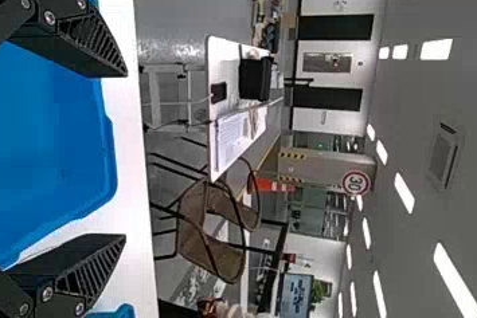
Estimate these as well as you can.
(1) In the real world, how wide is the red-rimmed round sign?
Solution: 0.42 meters
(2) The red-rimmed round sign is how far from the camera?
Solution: 4.82 meters
